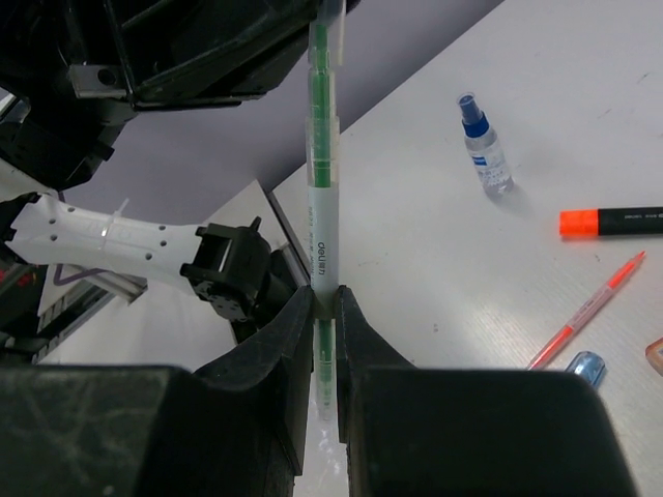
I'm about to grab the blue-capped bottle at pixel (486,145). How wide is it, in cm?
3.1 centimetres
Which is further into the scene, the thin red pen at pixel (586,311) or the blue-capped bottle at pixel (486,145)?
the blue-capped bottle
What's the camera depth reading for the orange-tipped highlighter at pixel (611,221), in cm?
35.9 centimetres
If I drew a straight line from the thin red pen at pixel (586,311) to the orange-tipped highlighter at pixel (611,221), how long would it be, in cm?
8.6 centimetres
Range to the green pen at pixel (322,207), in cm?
12.7 centimetres
